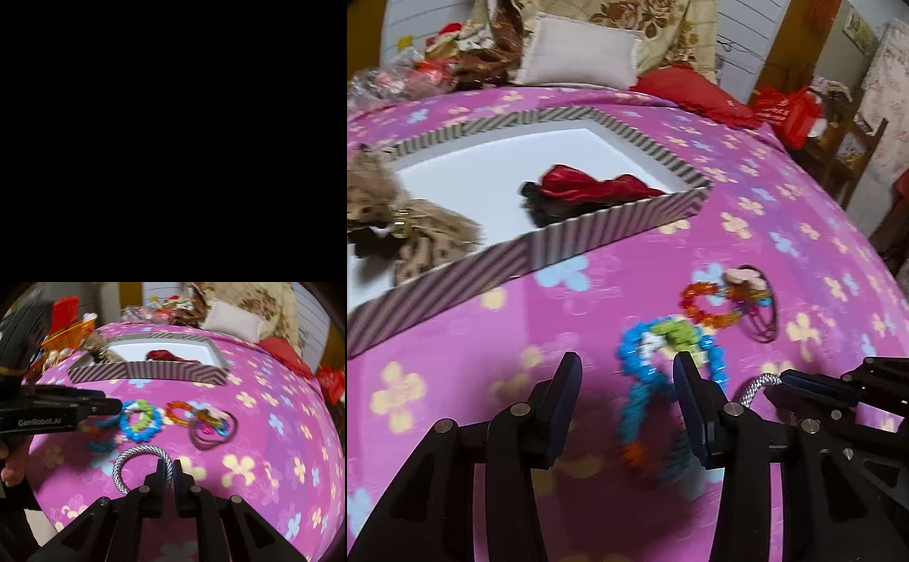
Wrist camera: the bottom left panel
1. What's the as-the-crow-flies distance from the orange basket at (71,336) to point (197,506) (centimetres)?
About 75.4 cm, straight-line.
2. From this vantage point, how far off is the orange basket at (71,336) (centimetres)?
38.5 cm, roughly.
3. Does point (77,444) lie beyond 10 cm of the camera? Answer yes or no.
yes
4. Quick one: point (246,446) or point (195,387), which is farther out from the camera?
Point (195,387) is farther.
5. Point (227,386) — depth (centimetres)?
Looks like 22.0 cm.
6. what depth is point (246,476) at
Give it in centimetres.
Around 12.3 cm.
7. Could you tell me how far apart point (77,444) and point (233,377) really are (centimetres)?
~30.9 cm
